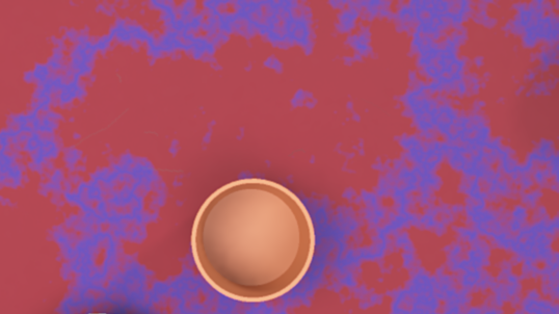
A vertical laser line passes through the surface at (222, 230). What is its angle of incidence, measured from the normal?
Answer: 0 degrees
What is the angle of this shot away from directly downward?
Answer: 5 degrees
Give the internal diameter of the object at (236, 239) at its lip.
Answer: 3.9 cm
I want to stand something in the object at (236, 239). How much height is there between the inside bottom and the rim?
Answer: 2.8 cm
